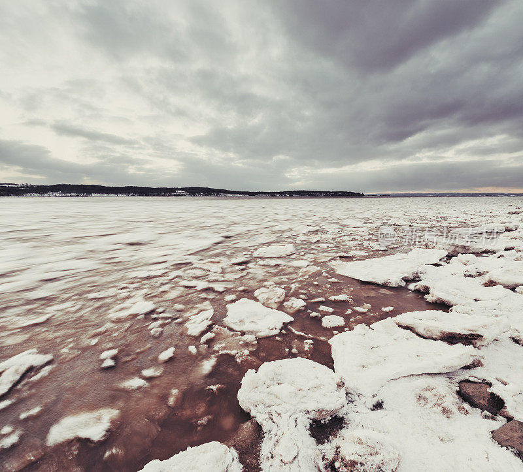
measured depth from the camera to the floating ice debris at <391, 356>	2.45 meters
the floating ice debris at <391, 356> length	1.35 meters
